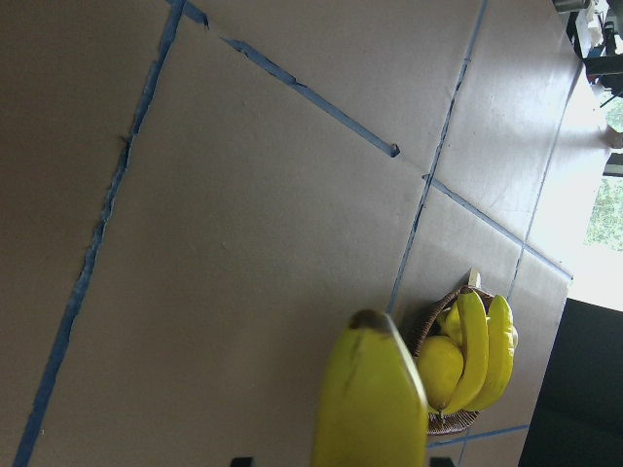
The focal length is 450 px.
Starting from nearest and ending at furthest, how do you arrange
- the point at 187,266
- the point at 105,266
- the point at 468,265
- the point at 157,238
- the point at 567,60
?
the point at 105,266
the point at 157,238
the point at 187,266
the point at 468,265
the point at 567,60

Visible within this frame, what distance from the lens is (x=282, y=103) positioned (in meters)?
0.418

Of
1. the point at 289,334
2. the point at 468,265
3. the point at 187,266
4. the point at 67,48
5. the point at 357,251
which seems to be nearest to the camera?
the point at 67,48

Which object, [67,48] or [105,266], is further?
[105,266]

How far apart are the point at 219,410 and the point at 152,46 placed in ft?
1.062

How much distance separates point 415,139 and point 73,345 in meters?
0.442

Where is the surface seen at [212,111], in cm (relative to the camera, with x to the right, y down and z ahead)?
(-8.1, -10.2, 37.0)

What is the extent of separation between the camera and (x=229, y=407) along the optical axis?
44.1 cm

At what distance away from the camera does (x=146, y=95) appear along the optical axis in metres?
0.330

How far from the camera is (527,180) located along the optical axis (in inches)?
33.61

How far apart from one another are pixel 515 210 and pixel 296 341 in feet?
1.816

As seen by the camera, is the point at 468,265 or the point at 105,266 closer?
the point at 105,266

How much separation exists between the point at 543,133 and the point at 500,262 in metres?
0.265

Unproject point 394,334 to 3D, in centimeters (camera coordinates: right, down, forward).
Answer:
(2.8, 3.4, 15.4)

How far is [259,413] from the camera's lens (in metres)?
0.472

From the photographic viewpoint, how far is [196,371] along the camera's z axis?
40.7 cm

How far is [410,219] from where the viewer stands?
0.601m

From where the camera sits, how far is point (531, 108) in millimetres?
807

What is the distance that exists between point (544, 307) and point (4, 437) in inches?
42.42

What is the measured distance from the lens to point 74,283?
1.049 feet

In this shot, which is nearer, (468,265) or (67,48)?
(67,48)

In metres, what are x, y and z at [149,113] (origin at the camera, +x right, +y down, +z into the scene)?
(-0.120, -0.091, 0.334)

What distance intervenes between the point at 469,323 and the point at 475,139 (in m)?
0.277
